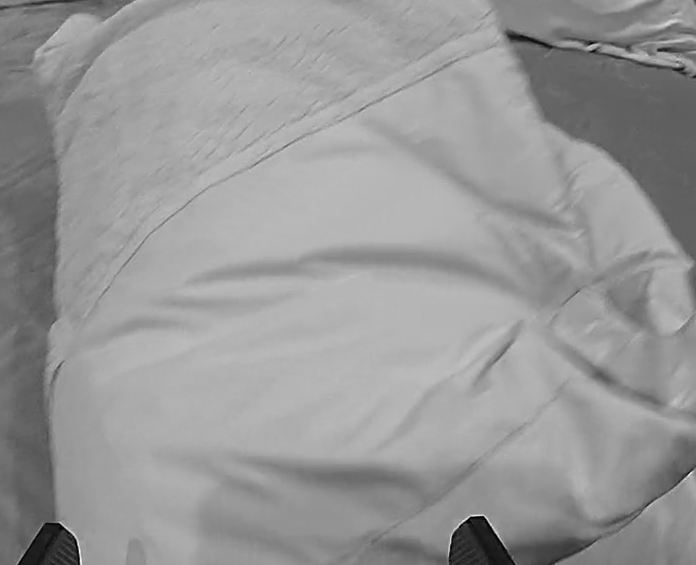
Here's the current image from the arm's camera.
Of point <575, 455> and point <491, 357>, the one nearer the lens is point <575, 455>.
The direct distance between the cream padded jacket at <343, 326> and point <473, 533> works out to 79mm.
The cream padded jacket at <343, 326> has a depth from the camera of 171mm.
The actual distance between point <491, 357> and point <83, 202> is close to 178mm.
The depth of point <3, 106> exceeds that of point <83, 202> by 319mm.
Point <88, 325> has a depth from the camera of 198mm.
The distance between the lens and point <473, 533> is 103mm.
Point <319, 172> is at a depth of 203mm.
